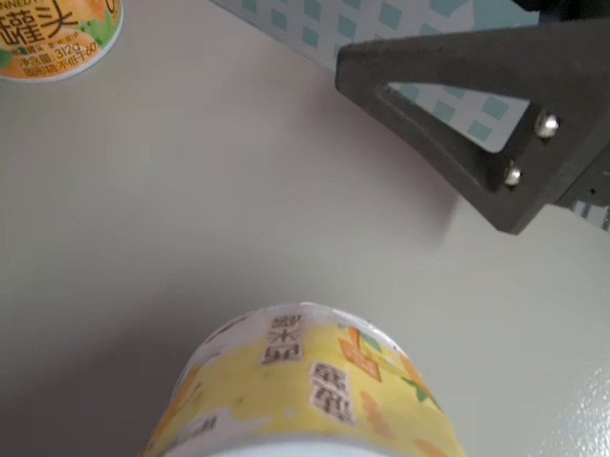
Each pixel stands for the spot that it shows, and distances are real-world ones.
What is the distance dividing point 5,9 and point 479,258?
201 mm

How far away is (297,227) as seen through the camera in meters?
0.17

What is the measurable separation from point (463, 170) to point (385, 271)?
0.04 meters

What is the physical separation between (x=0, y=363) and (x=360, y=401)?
0.13m

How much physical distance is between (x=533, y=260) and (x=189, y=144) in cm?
14.7

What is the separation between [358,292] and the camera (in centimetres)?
16.5

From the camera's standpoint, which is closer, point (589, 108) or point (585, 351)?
point (589, 108)

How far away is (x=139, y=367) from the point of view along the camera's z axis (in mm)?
147

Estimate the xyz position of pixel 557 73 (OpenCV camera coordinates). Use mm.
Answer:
(60, -34, 109)

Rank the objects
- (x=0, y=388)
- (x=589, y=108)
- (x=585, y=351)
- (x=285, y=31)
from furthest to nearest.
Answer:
(x=285, y=31)
(x=585, y=351)
(x=0, y=388)
(x=589, y=108)

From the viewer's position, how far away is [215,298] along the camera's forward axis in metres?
0.16

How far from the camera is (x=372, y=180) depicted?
0.19 m

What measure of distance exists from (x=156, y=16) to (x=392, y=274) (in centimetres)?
16.2

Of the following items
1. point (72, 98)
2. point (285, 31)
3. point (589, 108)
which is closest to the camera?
point (589, 108)

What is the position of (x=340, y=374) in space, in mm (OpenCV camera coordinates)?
(6, 25, 78)

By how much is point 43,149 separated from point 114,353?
0.289 ft

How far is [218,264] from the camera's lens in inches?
6.51

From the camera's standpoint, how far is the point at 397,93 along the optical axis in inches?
5.80

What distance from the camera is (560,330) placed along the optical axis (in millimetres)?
166

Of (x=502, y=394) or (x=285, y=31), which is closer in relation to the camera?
(x=502, y=394)

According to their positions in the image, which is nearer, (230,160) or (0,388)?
(0,388)

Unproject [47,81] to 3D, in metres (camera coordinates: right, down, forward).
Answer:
(-0.113, -0.060, 0.195)

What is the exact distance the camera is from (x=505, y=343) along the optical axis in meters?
0.16
